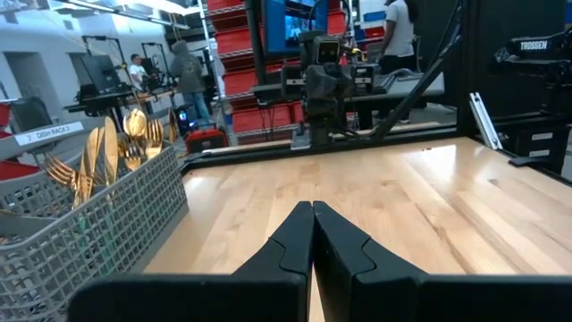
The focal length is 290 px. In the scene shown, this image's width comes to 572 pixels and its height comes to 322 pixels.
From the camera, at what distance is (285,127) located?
8.854 ft

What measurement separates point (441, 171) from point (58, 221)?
0.586m

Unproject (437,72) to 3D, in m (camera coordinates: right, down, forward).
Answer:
(0.359, -0.219, 0.691)

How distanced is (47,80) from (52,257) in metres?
4.929

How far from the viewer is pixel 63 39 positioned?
4030mm

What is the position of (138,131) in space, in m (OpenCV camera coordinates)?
(-0.254, -0.054, 0.488)

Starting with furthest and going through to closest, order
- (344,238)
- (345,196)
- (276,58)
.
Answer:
(276,58), (345,196), (344,238)

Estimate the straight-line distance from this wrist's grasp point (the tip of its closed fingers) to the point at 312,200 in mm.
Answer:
407

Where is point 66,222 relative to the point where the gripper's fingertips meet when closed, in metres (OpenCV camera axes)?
(-0.233, 0.040, 0.178)

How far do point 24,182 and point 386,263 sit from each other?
0.428m

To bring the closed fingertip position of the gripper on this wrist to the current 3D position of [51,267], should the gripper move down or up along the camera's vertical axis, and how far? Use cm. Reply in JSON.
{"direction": "down", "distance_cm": 7.8}

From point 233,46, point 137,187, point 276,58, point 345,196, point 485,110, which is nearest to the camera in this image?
point 137,187

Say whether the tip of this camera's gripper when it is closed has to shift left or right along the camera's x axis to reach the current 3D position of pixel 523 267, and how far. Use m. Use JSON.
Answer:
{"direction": "right", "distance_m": 0.238}

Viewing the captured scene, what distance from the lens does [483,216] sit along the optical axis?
396 millimetres

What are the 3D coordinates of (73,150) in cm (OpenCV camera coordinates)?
(-28.8, -1.8, 38.4)

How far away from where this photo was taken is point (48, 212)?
0.357 m

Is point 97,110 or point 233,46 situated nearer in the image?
point 233,46

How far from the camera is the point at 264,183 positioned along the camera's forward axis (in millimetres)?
615

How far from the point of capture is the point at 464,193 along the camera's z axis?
1.522 feet

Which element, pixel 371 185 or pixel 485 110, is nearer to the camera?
pixel 371 185

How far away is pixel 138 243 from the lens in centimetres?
39.9

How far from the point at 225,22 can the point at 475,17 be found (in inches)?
85.18

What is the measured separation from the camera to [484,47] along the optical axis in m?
0.673

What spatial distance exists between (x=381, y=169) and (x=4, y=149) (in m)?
0.581

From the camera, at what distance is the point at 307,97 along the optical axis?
0.581 meters

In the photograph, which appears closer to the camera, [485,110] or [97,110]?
[485,110]

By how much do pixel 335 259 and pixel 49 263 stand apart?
310mm
